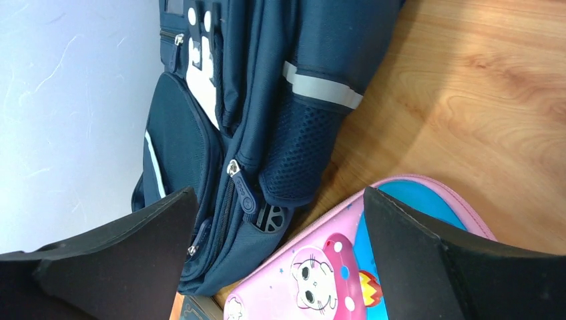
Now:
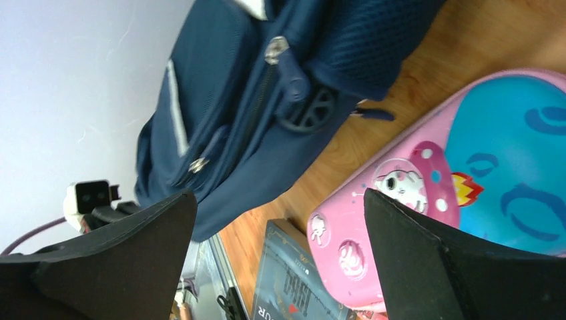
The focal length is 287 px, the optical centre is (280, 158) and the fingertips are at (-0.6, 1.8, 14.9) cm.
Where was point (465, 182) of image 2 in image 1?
[370, 282]
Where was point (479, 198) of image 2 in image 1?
[382, 300]
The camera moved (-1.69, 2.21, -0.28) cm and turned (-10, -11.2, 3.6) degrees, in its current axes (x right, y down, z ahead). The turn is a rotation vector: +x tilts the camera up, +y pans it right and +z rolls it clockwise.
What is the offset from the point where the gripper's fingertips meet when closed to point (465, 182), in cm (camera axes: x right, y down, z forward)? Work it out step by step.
Same point in image 1: (370, 282)
Lens distortion: small
With the camera's turn undone = (370, 282) rotated by (10, 11.2, -3.6) degrees = (436, 226)
Parallax in y = 226 − 182 = 44 px
Pixels from centre = 226 − 158 = 68 px
Depth = (focal length × move down − pixels from centre × move ahead) / parallax = (287 × 2.21 − 68 × (-0.28)) / 44 = (634.27 − (-19.04)) / 44 = 653.31 / 44 = 14.8 cm
Right of the camera ≈ 9.7 cm
Down from the camera ≈ 1.2 cm
From the fingertips = (right, down, depth) − fingertips = (9.7, 1.2, 14.8) − (-0.6, 1.8, 14.9) = (10.3, -0.6, -0.1) cm
Would the fingertips close on that exact spot? no
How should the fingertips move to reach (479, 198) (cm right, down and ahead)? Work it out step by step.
Same point in image 1: (382, 300)
Lens distortion: small
With the camera's turn undone = (382, 300) rotated by (10, 11.2, -3.6) degrees = (449, 244)
Parallax in y = 244 − 198 = 46 px
Pixels from centre = 244 − 158 = 86 px
Depth = (focal length × move down − pixels from centre × move ahead) / parallax = (287 × 2.21 − 86 × (-0.28)) / 46 = (634.27 − (-24.08)) / 46 = 658.35 / 46 = 14.3 cm
Right of the camera ≈ 10.1 cm
Down from the camera ≈ 2.0 cm
From the fingertips = (right, down, depth) − fingertips = (10.1, 2.0, 14.3) − (-0.6, 1.8, 14.9) = (10.7, 0.2, -0.6) cm
Would the fingertips close on that exact spot? no
